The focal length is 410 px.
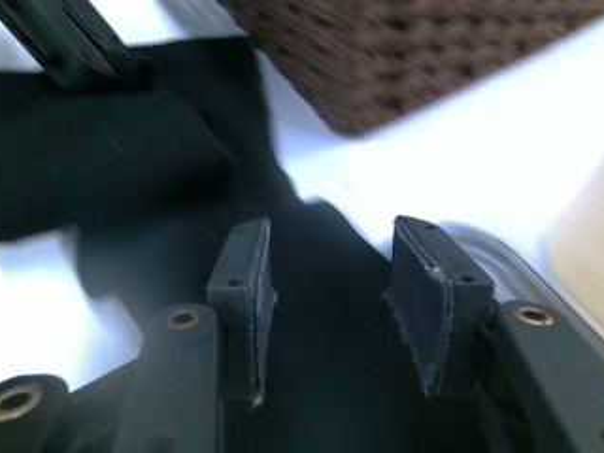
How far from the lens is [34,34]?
14.9 centimetres

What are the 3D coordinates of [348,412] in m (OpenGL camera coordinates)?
(0.012, -0.047, -0.104)

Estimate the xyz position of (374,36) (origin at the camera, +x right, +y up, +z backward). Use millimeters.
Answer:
(26, 69, -148)

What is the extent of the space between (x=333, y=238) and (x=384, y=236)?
2.2 centimetres

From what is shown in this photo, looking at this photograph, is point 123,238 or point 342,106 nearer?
point 123,238

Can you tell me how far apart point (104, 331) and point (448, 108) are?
177 mm

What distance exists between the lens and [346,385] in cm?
10.9

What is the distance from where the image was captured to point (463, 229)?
0.519ft

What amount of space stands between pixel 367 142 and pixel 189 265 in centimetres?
9.9

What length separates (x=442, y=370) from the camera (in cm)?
7.5

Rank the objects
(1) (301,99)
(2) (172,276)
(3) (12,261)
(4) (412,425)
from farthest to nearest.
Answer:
1. (1) (301,99)
2. (3) (12,261)
3. (2) (172,276)
4. (4) (412,425)

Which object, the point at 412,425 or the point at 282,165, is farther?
the point at 282,165

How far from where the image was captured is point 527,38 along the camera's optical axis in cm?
20.3

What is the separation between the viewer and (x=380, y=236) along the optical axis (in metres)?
0.161

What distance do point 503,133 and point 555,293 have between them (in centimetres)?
8.1

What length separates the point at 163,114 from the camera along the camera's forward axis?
0.142 m

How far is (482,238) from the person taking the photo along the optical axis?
0.155 metres
